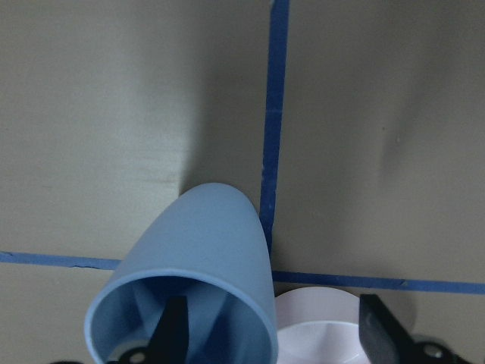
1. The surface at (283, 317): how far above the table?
3.7 cm
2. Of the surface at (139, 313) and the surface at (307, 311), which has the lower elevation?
the surface at (307, 311)
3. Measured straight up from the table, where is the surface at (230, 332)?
6.9 cm
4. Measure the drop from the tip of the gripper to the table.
8.3 cm
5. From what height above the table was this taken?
20.5 cm
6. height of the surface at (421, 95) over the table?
0.0 cm
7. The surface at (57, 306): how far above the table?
0.0 cm
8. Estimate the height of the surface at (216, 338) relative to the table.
7.1 cm
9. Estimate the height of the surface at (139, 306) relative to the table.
7.1 cm
